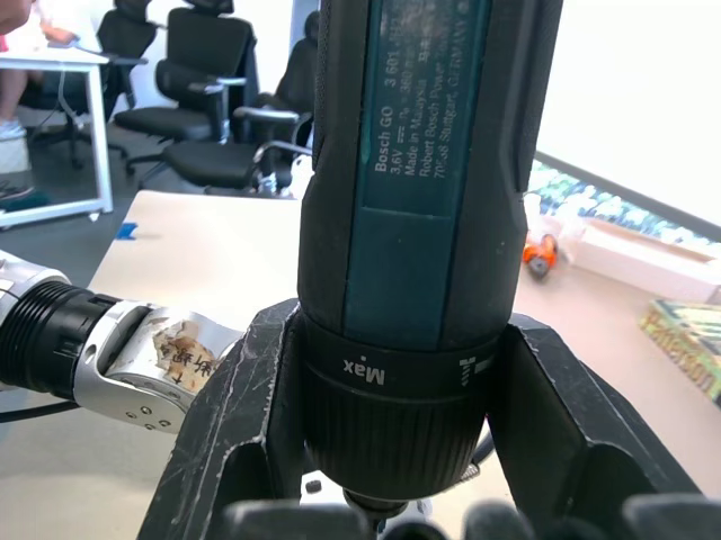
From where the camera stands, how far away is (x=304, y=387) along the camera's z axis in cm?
8.2

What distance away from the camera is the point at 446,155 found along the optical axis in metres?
0.061

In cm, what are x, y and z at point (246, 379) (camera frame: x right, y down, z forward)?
(-1.7, 1.6, 6.3)

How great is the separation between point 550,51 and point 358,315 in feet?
0.157

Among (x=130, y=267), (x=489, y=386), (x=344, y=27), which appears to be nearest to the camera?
(x=344, y=27)

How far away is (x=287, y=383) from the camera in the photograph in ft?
0.223

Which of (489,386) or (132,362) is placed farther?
(132,362)

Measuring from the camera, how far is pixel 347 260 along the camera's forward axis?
6.7cm

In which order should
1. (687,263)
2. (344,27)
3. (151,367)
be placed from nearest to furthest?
(344,27) < (151,367) < (687,263)

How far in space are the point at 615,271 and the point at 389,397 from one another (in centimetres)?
60.2

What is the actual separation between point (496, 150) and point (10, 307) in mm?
238

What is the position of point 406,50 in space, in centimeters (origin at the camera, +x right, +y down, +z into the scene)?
(0.6, -2.9, 5.9)

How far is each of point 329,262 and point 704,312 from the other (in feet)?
1.750

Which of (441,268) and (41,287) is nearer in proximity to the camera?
(441,268)

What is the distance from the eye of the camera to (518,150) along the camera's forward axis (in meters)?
0.065

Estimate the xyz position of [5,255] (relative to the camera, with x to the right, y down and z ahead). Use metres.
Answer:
(-0.182, -0.006, 0.223)

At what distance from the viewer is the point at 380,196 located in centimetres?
6.3

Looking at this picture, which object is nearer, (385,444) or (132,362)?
(385,444)

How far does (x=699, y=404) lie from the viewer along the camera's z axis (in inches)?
14.61

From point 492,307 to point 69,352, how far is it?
212 mm

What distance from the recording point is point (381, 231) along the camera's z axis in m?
0.065

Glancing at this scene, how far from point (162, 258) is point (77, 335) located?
0.886 ft

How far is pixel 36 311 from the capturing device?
0.692 ft
